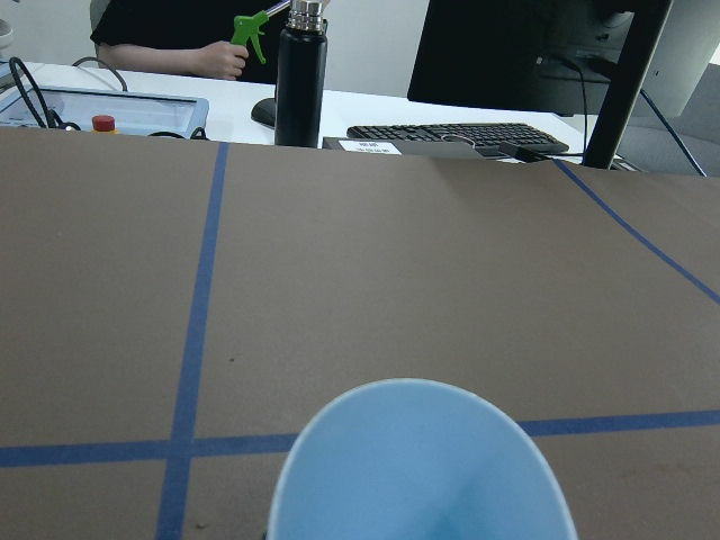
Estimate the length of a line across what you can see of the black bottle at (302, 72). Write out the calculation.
True span ≈ 6.7 cm
Edge pixels: (278, 71), (323, 74)
Span in the image = √((323 - 278)² + (74 - 71)²) = 45 px
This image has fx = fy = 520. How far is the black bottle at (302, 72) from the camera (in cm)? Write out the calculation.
Distance = focal length · true span / span in the image = 520 · 6.7 / 45 = 77.4 cm
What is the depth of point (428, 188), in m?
0.529
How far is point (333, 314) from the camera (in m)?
0.331
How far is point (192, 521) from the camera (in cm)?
20.6
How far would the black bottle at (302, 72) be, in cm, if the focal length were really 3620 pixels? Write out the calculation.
Distance = focal length · true span / span in the image = 3620 · 6.7 / 45 = 539.0 cm
